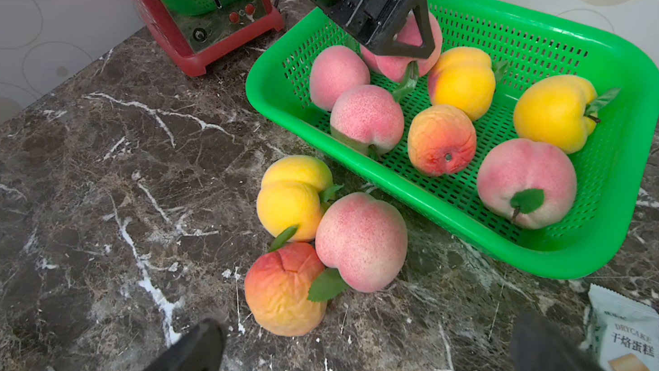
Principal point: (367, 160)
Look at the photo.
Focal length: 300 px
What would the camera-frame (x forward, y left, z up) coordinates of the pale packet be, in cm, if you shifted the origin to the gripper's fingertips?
[15.6, -20.9, -7.6]
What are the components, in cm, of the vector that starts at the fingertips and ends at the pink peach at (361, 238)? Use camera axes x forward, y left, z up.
[15.3, 0.8, -1.1]
